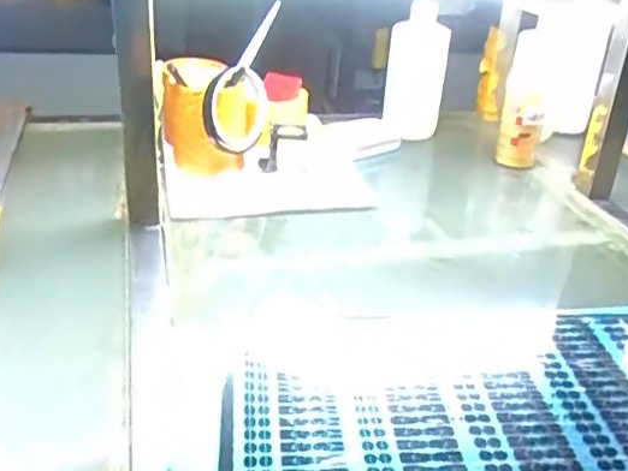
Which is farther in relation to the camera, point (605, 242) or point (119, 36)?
point (605, 242)

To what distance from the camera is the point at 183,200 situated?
0.792m

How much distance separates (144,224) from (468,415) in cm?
34.9

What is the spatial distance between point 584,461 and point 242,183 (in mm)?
486

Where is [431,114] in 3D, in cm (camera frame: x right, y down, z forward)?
(14.4, -14.8, 84.5)

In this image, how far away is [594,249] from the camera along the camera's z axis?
0.677 m

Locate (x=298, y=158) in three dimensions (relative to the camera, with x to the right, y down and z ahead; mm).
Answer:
(-17, -86, 770)

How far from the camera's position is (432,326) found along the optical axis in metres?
0.730

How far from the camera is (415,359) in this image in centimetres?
77.4

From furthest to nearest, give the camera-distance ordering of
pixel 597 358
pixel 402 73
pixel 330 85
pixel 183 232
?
pixel 330 85 > pixel 402 73 > pixel 183 232 > pixel 597 358

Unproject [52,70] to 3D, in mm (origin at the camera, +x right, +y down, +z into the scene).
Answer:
(-695, -439, 1849)

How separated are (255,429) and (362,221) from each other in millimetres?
308

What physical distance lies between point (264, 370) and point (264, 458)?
0.247 ft

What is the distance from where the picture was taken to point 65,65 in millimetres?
1829

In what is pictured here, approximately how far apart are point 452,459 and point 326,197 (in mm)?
410

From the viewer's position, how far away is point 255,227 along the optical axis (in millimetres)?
658

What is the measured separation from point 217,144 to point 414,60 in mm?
256

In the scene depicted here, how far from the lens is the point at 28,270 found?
58.7 cm

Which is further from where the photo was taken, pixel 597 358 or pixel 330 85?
pixel 330 85

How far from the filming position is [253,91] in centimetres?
73.5

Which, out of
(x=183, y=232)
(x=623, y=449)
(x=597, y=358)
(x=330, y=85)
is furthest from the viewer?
(x=330, y=85)

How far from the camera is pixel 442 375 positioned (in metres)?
0.786
